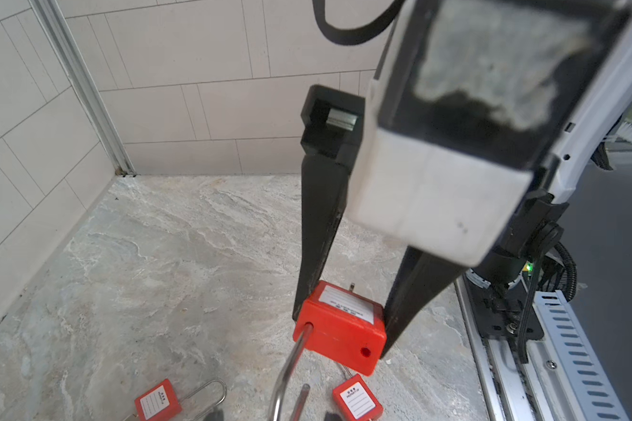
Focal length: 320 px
Q: For a two-finger grasp, how wide is the red padlock near (341, 315)? Round it.
A: 0.04 meters
